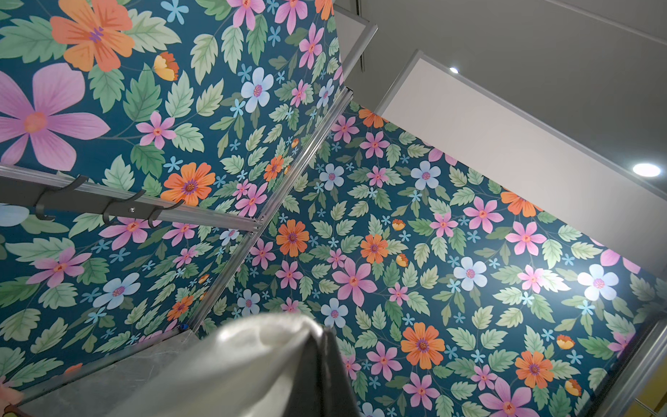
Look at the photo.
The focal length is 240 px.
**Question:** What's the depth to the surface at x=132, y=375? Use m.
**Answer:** 0.556 metres

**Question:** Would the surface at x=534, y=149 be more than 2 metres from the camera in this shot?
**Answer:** no

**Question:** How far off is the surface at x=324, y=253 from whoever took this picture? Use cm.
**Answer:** 80.0 centimetres

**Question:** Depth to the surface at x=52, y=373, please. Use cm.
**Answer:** 46.2 centimetres

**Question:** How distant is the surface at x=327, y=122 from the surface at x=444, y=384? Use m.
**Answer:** 0.828 metres

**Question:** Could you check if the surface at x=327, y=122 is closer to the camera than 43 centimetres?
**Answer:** no

